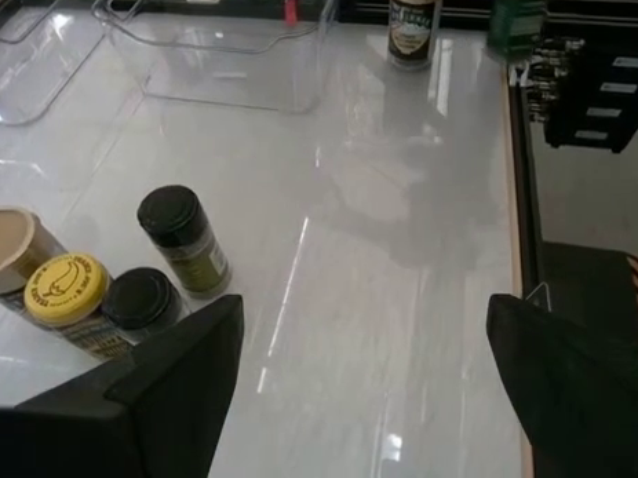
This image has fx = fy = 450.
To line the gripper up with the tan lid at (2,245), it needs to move 9.1 in left.
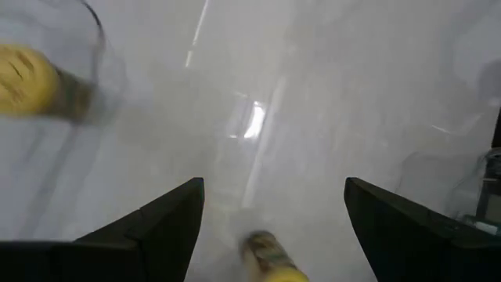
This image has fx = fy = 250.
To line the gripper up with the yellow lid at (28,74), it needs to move 6.6 in left.
